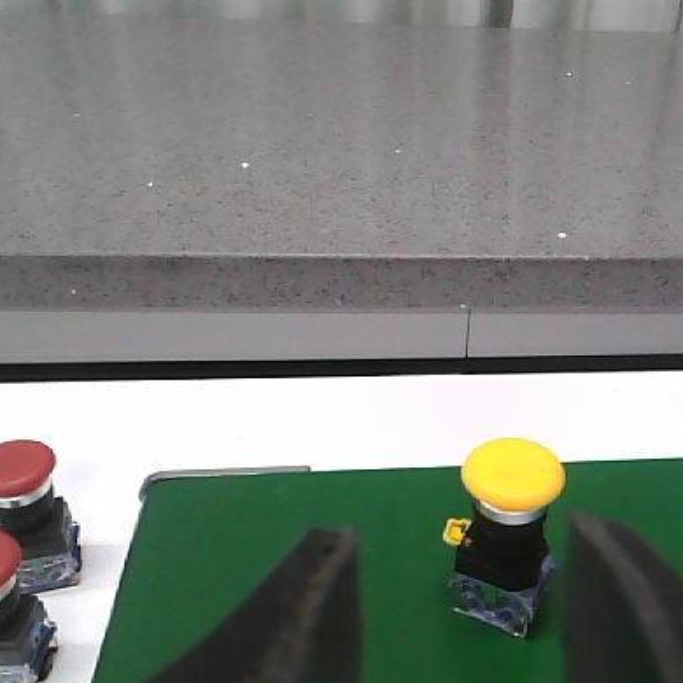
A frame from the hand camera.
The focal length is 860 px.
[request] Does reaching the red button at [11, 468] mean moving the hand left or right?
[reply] left
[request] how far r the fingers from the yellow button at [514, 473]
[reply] about 206 mm
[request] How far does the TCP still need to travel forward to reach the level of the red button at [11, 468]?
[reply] about 275 mm
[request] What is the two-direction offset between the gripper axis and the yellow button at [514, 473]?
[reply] 24 mm to the right, then 72 mm down
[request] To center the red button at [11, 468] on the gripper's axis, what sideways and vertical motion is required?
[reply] 206 mm to the left, then 108 mm down
